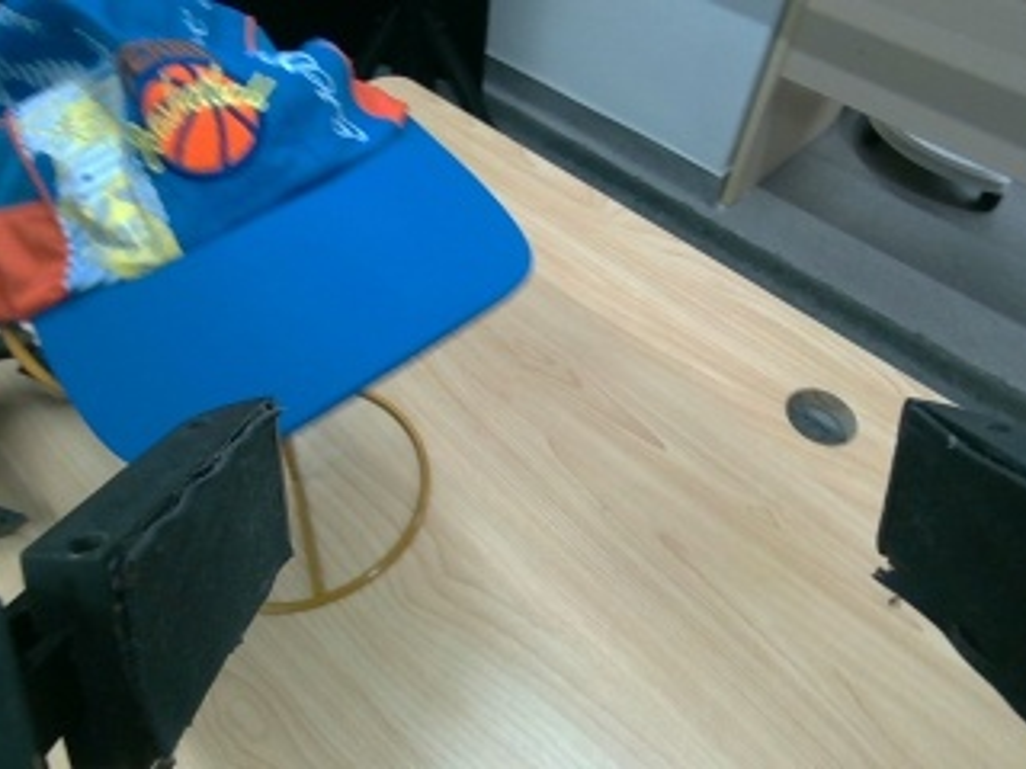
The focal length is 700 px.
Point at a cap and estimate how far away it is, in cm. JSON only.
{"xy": [213, 213], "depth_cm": 20.1}
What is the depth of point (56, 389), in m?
0.441
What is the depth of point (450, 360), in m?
0.485
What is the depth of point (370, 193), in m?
0.217
